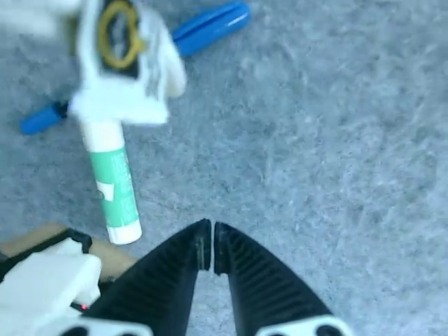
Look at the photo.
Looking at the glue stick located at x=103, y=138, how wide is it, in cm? 2cm
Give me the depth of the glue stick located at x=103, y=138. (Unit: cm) 18cm
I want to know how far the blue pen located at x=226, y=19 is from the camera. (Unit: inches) 6in
